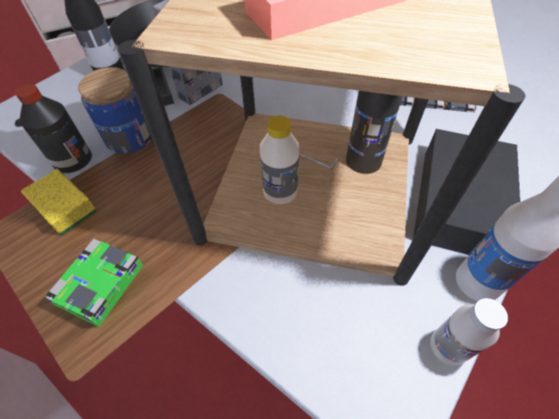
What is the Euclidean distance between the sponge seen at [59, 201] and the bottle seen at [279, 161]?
13.3 inches
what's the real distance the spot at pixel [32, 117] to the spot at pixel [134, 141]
5.8 inches
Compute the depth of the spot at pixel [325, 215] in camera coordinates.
21.8 inches
